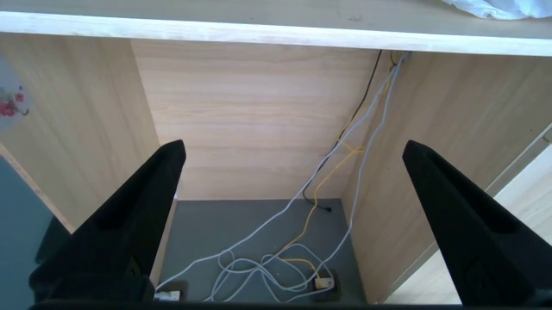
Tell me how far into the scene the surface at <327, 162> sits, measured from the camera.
The camera is 1127 mm from the surface at <327, 162>.
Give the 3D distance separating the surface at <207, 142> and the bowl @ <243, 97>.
I can't find the bowl in this picture.
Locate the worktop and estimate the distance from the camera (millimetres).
<216, 32>, 280 mm
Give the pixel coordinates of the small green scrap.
I can't find the small green scrap in this picture.
